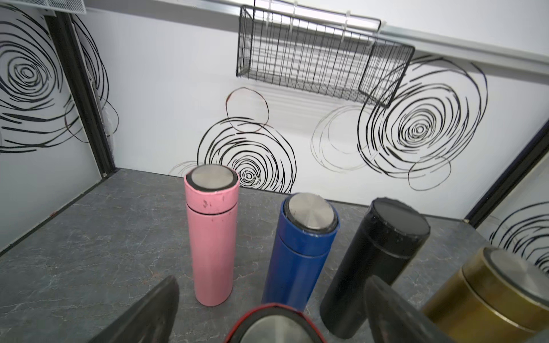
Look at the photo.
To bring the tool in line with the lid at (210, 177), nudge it left.
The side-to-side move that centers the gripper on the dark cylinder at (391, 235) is one hundred twenty-seven millimetres right.
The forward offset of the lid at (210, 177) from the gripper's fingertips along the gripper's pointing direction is one hundred thirty-nine millimetres.
